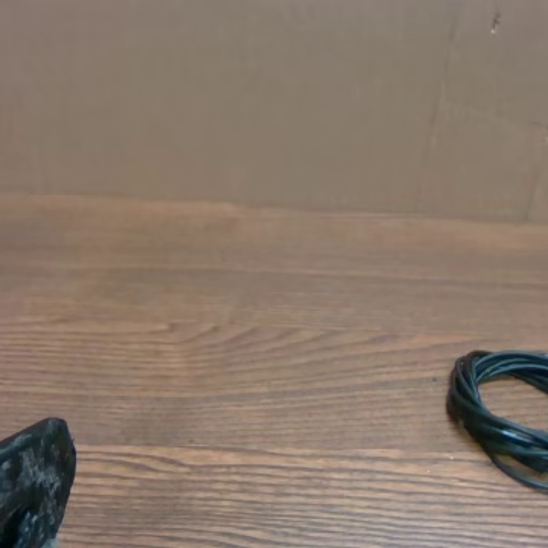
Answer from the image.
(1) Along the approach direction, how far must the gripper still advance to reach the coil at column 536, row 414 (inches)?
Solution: Around 7.5 inches to go.
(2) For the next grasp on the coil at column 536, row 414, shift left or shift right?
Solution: Right, I think.
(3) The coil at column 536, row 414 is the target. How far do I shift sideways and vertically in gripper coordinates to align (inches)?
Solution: Shift 5.8 inches to the right and 6.4 inches down.
